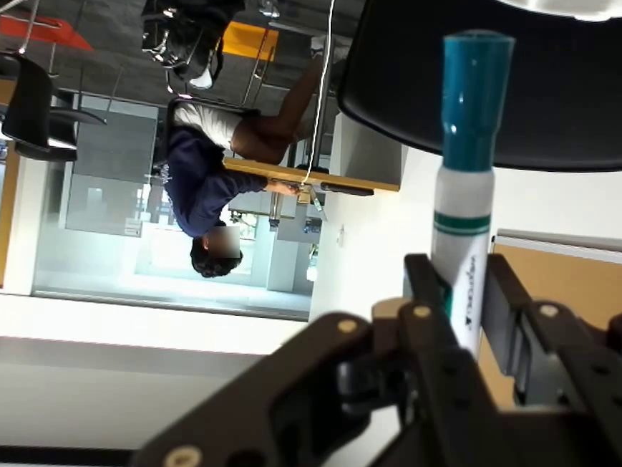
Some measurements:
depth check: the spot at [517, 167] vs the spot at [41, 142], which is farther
the spot at [41, 142]
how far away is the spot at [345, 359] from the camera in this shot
about 0.4 ft
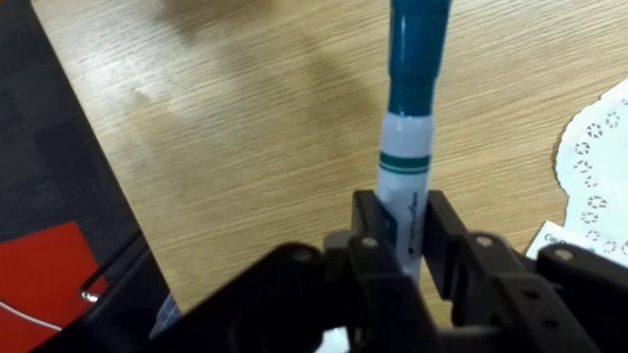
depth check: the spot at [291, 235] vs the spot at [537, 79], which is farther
the spot at [291, 235]
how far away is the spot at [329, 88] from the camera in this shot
about 1.3 ft
